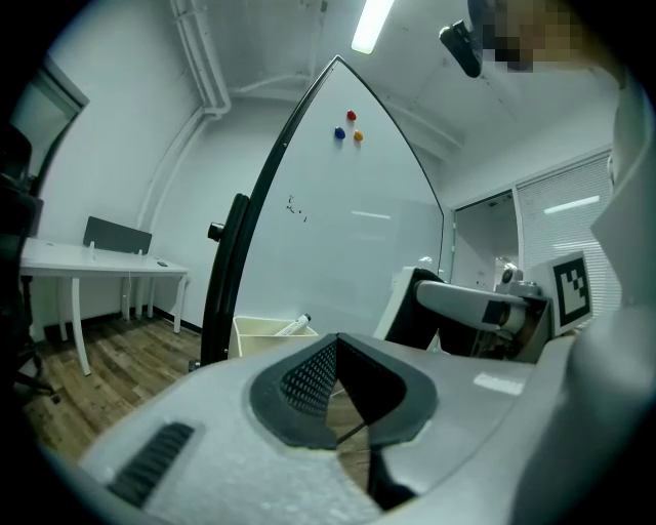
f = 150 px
<question>Pixel x=285, y=322 — depth, in inches? Tell me briefly.</question>
<answer>Somewhere near 9.7 inches.</answer>
<question>Pixel x=295, y=233 vs pixel x=248, y=188: is the first one farther from the camera?</question>
<answer>No.</answer>
<question>Do you think pixel x=243, y=174 or pixel x=371, y=214 is closer to the camera? Tell me briefly.</question>
<answer>Pixel x=371, y=214.</answer>
<question>Taking 170 inches as the threshold, is pixel x=443, y=269 beyond it from the camera?</question>
<answer>No.</answer>
<question>What's the distance to pixel x=393, y=150 from the camera position, in inches? Tell me briefly.</question>
<answer>Maybe 17.9 inches.</answer>
<question>Judging from the image, how far is pixel x=248, y=188 from pixel x=443, y=269, in inches? Tell me briefly.</question>
<answer>I'd say 103.0 inches.</answer>
